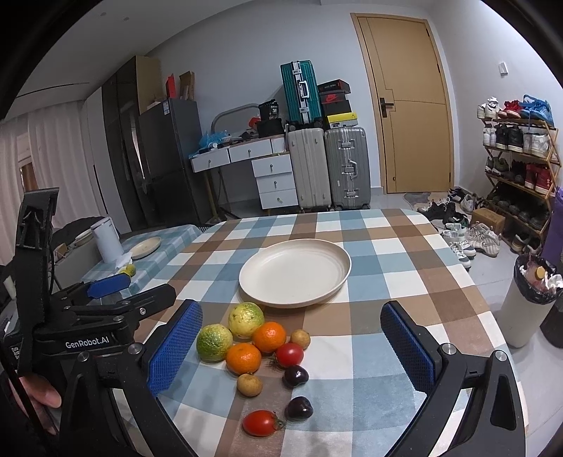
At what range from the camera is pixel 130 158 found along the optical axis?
6.474ft

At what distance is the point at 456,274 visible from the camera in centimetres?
30.4

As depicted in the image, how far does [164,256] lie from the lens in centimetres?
83.1

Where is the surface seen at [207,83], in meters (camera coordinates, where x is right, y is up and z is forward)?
(-0.985, 1.877, 1.865)

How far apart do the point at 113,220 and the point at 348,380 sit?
143.51 inches

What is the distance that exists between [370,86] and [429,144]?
2.979ft

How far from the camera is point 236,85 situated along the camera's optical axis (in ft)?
6.11

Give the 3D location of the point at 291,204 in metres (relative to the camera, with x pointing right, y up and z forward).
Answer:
(-0.005, 0.359, 1.975)

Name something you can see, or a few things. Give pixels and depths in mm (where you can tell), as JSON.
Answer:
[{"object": "bin", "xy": [528, 302]}, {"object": "cream plate", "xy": [296, 272], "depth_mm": 402}]

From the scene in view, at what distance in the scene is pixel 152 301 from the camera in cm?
13.3

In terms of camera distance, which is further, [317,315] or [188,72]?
[188,72]

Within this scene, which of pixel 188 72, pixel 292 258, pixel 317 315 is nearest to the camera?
pixel 317 315

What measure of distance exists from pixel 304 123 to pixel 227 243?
1.50 metres

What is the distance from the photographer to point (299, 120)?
1624mm

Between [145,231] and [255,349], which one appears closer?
[255,349]

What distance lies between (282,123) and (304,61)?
63.9 centimetres

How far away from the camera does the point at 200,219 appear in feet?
7.05

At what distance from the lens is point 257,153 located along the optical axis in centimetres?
178.1
